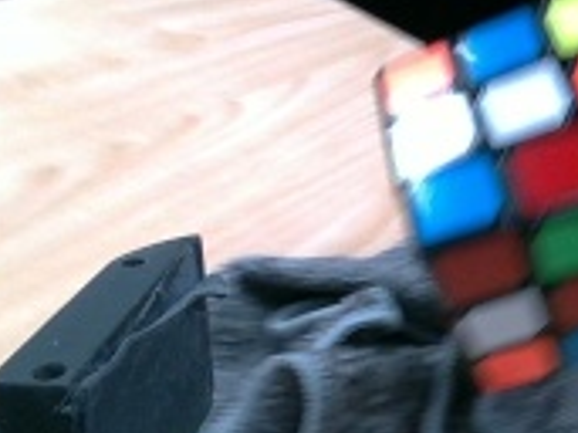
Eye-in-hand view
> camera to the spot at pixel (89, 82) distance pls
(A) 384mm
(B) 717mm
A
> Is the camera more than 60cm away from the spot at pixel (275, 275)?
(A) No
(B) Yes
A
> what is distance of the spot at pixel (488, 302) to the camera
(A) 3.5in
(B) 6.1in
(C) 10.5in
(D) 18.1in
B
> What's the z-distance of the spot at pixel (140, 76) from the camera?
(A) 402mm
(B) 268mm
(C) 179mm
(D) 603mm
A
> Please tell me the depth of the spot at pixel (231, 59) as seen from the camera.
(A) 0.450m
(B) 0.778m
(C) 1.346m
A
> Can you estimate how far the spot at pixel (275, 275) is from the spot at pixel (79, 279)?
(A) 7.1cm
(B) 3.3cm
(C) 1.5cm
A
